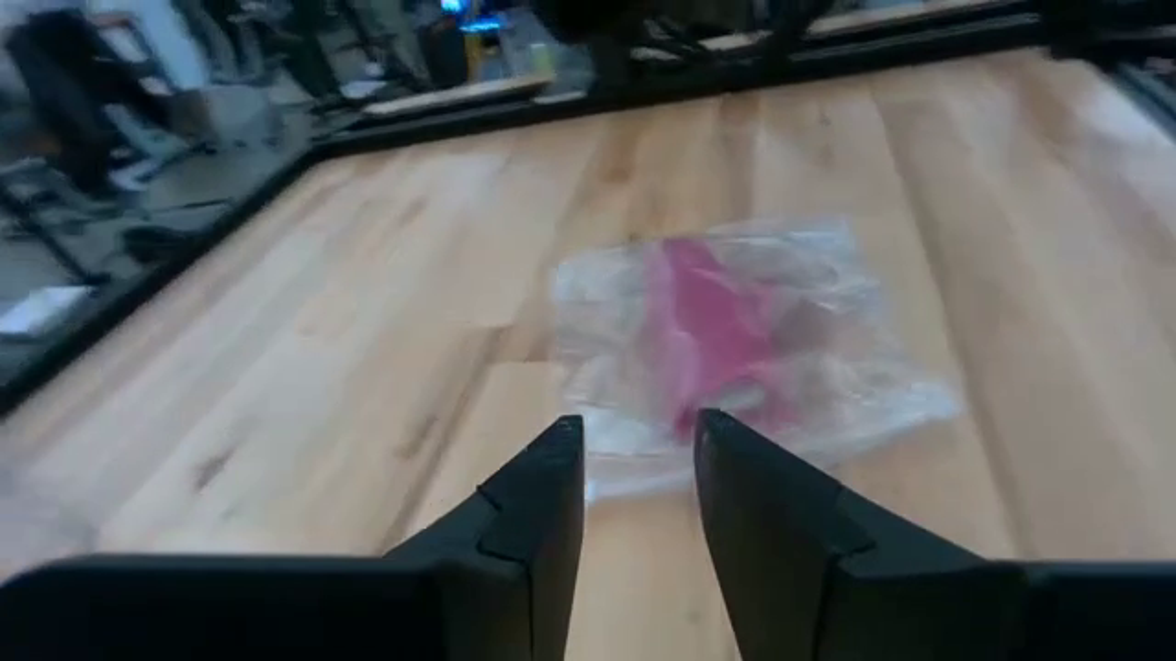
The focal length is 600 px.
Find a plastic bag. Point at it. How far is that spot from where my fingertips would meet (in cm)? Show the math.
Where the fingertips would meet: at (648, 440), depth: about 11.0 cm
Plastic bag: at (724, 320), depth: about 30.3 cm
Forward = object depth - fingertip depth = 30.3 - 11.0 = 19.3 cm
Right of the fingertips: about 5.7 cm
Down from the fingertips: about -2.7 cm
Distance = sqrt(forward^2 + right^2 + down^2) = sqrt(19.3^2 + 5.7^2 + (-2.7)^2) = 20.3 cm
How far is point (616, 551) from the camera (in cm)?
22.5
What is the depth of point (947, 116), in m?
0.42
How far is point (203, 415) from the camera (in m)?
0.36
